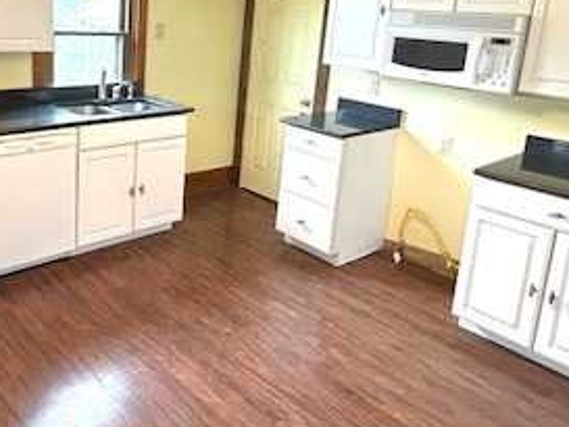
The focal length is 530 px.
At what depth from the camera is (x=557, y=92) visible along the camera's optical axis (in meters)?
2.91

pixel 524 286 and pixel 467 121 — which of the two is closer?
pixel 524 286

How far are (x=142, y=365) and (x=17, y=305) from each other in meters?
0.81

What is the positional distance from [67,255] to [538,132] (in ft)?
9.32

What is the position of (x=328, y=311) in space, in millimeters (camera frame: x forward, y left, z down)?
(3162, -191, 504)

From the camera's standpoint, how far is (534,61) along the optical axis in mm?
2936

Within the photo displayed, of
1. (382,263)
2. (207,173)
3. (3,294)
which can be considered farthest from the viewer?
(207,173)

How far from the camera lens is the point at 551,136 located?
325 cm

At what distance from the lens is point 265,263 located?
358 cm

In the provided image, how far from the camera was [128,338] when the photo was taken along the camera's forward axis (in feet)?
8.56

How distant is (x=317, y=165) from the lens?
351cm

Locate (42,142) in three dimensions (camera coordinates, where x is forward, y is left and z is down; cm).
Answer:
(275, 137, -39)

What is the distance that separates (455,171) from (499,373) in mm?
1236

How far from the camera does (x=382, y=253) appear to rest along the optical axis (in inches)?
157

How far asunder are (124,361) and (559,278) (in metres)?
2.03

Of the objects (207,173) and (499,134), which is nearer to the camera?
(499,134)

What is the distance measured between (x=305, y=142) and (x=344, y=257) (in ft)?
2.61

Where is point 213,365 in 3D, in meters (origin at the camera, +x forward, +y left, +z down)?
(2.56, 0.36, 0.67)

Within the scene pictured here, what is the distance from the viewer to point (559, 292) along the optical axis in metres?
2.84

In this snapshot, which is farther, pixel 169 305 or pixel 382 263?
pixel 382 263

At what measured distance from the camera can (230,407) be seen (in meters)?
2.34

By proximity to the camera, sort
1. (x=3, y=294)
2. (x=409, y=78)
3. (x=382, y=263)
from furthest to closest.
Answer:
(x=382, y=263) > (x=409, y=78) > (x=3, y=294)

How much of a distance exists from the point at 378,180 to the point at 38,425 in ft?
8.30
